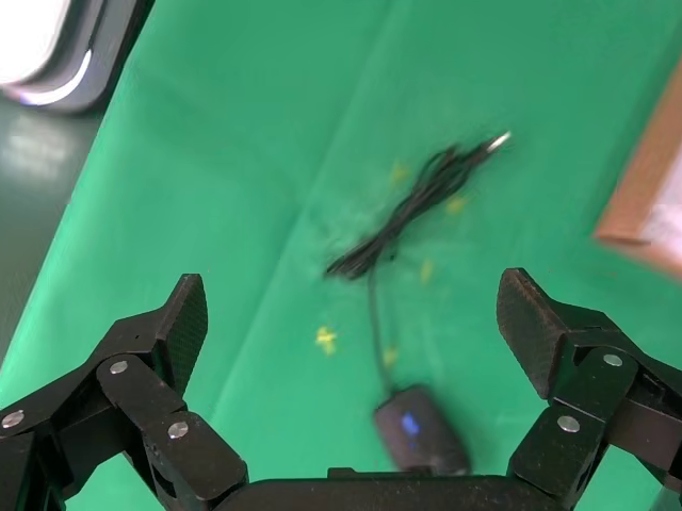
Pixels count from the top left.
what is distance of the mouse near column 422, row 431 to the camera
Give it in cm. Answer in JSON.

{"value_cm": 37.4}

distance camera the surface at column 350, row 211
Give it in cm. Answer in JSON.

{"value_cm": 35.6}

What's the range from the camera to the surface at column 215, row 277? Give it in cm. Answer in JSON.

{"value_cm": 34.5}

From the camera, how far is the surface at column 378, row 377? Give it in cm. Answer in JSON.

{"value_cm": 37.6}

